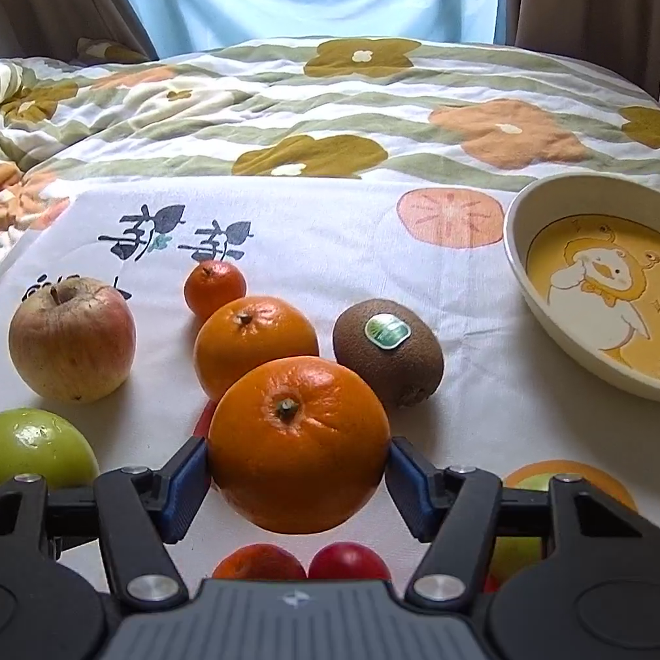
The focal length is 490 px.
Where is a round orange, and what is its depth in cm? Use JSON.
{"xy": [300, 432], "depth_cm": 12.1}
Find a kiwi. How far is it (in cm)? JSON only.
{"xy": [405, 373], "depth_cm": 21.8}
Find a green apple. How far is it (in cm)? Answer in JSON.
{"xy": [10, 444], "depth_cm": 14.9}
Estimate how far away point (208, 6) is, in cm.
137.5
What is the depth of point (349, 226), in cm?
34.3
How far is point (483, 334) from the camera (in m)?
0.264
